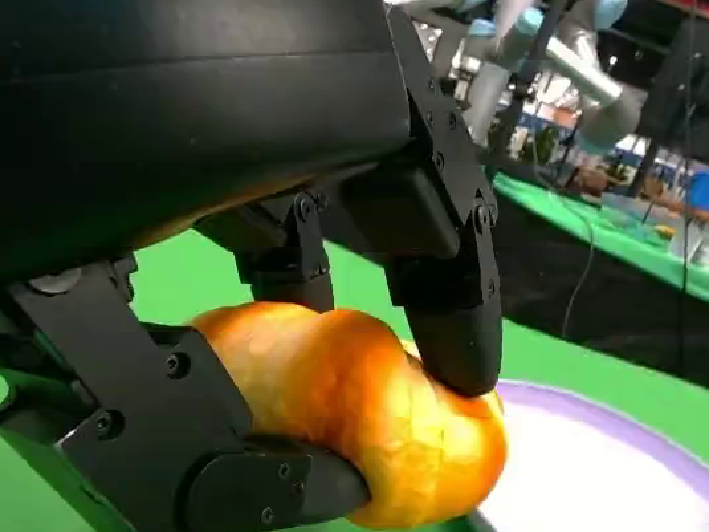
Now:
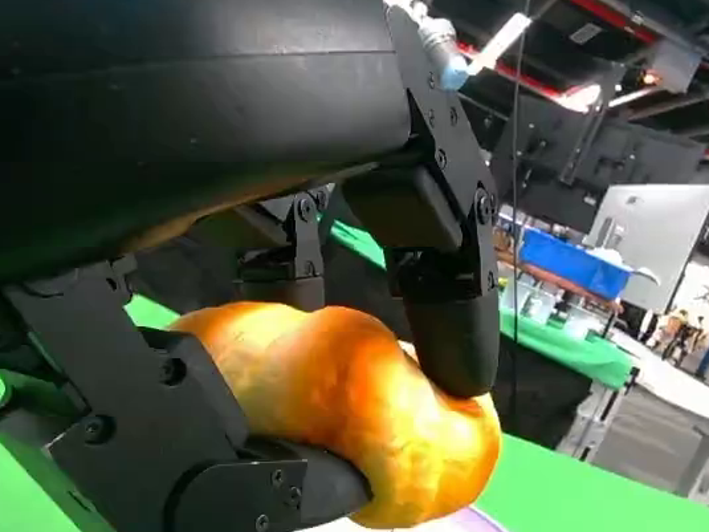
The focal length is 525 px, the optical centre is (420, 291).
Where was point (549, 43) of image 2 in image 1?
out of view
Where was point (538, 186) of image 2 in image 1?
[706, 122]
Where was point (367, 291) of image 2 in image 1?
[528, 241]
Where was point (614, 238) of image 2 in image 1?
out of view
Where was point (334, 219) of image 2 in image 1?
[495, 171]
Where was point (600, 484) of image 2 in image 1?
out of view
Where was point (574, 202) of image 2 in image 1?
out of view
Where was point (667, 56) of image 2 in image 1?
out of view
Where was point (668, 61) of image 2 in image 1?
out of view
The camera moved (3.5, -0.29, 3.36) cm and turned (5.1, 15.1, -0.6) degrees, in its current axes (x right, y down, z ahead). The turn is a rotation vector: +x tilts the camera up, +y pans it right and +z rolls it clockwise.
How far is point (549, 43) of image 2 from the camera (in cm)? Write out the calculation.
Match in image 1: out of view, so can't triangulate
Depth by eye ≈ 524.2 cm
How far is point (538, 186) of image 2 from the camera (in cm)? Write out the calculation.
Match in image 1: (706, 122)
Lens distortion: small
With the camera's turn undone = (706, 122) rotated by (-5.1, -15.1, 0.6) degrees = (543, 188)
Shift in x = 543 − 538 = 5 px, too small to triangulate
Depth by eye ≈ 248.8 cm
